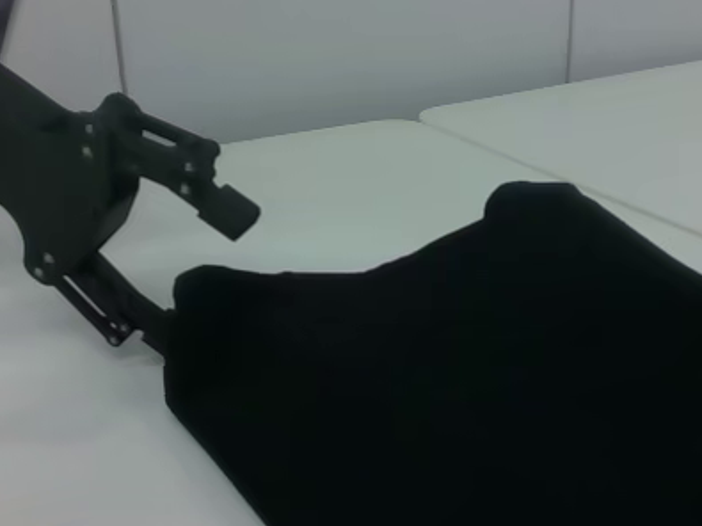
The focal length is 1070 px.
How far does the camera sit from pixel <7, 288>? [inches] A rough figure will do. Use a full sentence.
Along the camera's viewing axis, pixel <7, 288> is 22 in out.

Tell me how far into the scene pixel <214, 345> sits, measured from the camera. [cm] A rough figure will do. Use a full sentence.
From where the picture was taken, pixel <214, 345> is about 48 cm away.

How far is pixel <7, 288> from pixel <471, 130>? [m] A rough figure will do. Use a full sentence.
Pixel <471, 130> lies at a distance from pixel <7, 288> of about 0.39 m.

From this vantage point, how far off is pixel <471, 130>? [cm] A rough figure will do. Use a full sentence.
Pixel <471, 130> lies at roughly 81 cm from the camera.

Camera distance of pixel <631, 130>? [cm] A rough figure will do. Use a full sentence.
Looking through the camera, pixel <631, 130> is about 80 cm away.

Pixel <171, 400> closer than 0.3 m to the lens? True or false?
False

